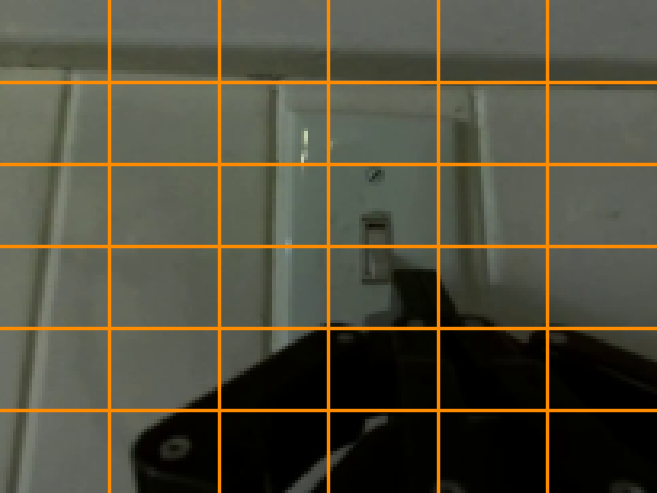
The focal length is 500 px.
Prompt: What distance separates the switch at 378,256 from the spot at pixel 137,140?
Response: 10.4 cm

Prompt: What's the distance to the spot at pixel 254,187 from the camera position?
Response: 19.6 cm

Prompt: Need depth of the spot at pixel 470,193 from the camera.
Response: 20.2 cm

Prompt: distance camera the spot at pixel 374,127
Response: 20.2 cm

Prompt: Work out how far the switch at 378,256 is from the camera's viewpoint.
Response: 19.0 cm

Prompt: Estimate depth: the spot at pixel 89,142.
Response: 19.4 cm

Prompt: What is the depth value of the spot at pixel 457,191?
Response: 20.0 cm

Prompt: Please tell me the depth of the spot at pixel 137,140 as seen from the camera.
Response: 19.6 cm

